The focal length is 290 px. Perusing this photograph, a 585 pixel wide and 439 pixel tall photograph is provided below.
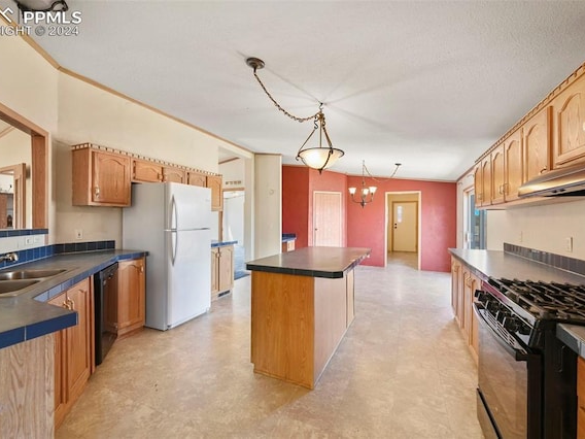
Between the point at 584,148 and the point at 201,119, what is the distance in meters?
3.66

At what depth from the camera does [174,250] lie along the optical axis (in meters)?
3.14

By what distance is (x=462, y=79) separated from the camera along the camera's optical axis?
8.13 feet

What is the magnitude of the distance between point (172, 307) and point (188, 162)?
2.15m

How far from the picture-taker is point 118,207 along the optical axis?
10.8 feet

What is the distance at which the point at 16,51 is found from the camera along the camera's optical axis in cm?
217

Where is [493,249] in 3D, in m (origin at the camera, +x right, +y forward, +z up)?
(2.70, 4.05, -0.41)

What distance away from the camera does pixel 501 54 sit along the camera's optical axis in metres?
2.11

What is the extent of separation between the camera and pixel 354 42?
2049 mm

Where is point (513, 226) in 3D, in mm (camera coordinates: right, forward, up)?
(2468, 3373, -75)

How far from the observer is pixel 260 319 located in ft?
7.66

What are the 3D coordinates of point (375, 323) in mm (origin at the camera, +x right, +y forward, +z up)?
(996, 3582, -1253)

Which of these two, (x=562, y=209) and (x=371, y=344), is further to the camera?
(x=371, y=344)

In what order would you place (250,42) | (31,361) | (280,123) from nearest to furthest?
(31,361) < (250,42) < (280,123)

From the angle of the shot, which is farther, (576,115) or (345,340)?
(345,340)

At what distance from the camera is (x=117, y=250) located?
3.14 meters

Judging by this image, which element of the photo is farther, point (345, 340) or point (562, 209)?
point (345, 340)

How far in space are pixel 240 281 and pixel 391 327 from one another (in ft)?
10.1

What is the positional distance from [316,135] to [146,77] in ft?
7.85

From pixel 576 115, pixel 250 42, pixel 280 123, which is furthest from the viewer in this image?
pixel 280 123

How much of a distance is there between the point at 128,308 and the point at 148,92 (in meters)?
2.26

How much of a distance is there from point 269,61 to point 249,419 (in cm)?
256

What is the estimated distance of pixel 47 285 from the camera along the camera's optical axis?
5.12ft
